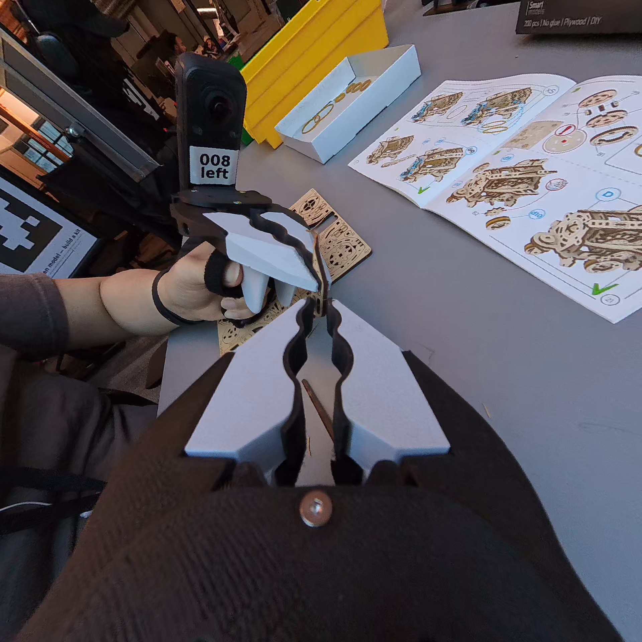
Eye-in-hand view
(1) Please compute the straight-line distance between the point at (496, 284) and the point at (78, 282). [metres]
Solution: 0.488 metres
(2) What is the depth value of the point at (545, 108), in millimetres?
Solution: 210 millimetres
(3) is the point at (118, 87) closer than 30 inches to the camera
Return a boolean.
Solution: false
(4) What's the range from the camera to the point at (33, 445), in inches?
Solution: 10.4 inches
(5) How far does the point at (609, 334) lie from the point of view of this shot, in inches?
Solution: 4.9 inches
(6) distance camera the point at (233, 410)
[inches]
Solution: 2.9 inches
